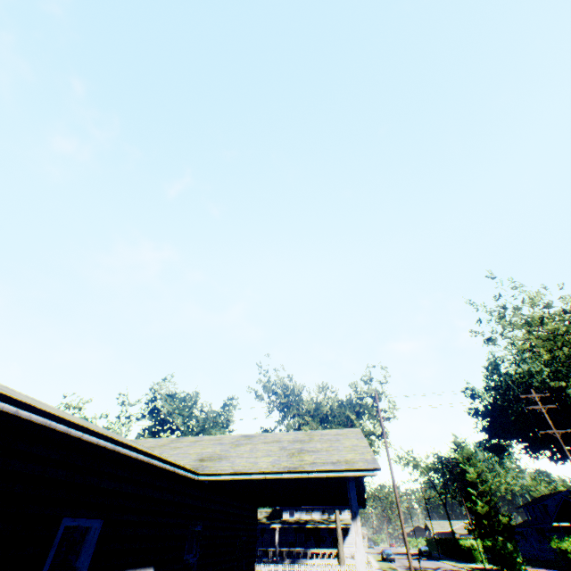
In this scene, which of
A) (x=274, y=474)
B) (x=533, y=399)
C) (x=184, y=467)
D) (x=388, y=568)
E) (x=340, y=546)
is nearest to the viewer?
(x=184, y=467)

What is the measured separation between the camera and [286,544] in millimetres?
41000

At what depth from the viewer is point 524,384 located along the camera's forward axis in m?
56.8

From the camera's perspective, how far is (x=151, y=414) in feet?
255

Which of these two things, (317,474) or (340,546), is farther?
(340,546)

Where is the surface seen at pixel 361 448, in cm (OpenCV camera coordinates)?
(226, 483, 846)

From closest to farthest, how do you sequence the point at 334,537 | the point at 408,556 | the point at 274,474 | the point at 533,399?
the point at 274,474 < the point at 408,556 < the point at 533,399 < the point at 334,537

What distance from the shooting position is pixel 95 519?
5441 mm

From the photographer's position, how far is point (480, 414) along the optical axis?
70.0 meters

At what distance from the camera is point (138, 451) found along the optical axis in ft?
16.5

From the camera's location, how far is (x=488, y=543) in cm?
3772

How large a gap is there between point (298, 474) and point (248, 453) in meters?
2.67

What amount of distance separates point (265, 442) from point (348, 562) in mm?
38536

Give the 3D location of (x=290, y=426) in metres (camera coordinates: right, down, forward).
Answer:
(0.61, 17.46, 35.47)

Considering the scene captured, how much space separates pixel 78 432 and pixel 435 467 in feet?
285

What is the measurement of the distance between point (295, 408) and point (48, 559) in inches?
1368

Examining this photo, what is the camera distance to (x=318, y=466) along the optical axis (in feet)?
22.6

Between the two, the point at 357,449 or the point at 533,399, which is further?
the point at 533,399

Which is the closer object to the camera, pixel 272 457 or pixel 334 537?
pixel 272 457

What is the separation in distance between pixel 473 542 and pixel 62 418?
64.0 metres

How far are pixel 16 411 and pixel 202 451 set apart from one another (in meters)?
7.75

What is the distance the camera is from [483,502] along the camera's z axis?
4909 centimetres

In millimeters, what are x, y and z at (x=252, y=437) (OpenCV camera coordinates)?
(-1342, 6269, 11766)
